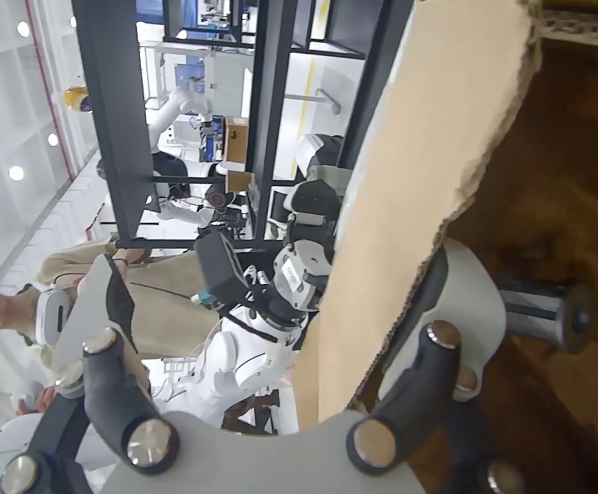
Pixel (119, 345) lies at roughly 7.7 cm from the camera.
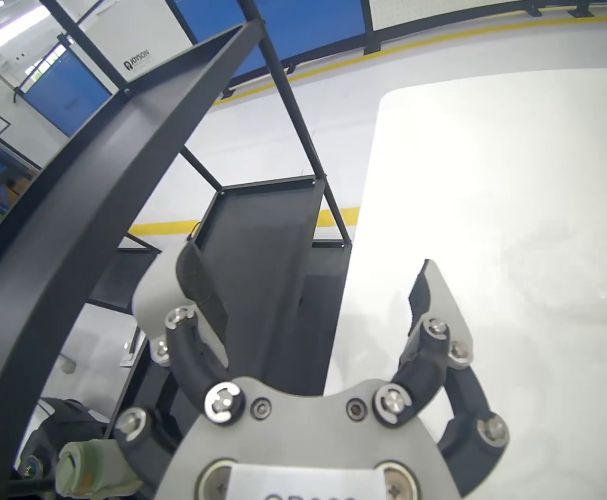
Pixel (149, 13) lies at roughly 162.6 cm from the camera.
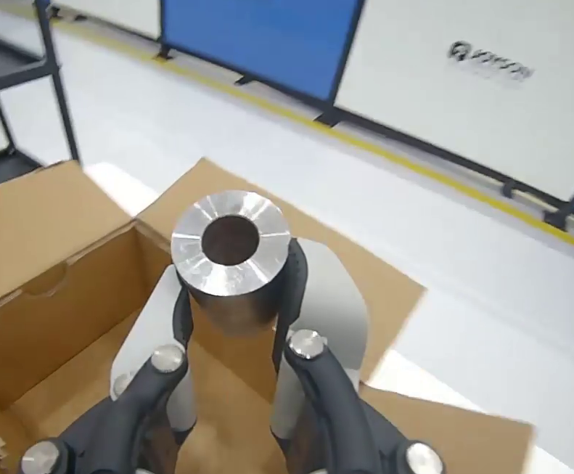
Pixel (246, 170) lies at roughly 183.3 cm from the camera.
